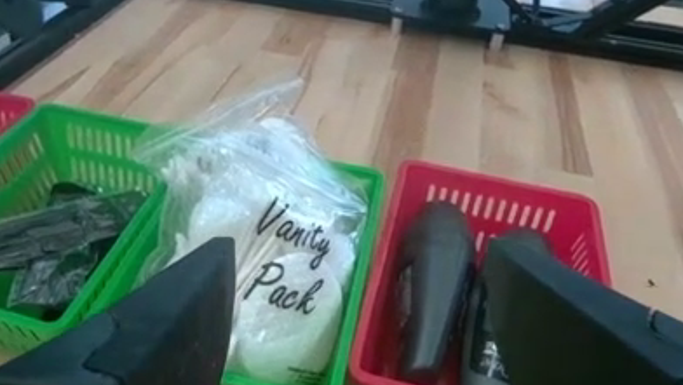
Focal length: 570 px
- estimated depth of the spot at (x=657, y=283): 36.5 cm.
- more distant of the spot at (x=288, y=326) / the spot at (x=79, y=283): The spot at (x=79, y=283).
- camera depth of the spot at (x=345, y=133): 46.0 cm.
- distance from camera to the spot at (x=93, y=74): 50.1 cm.
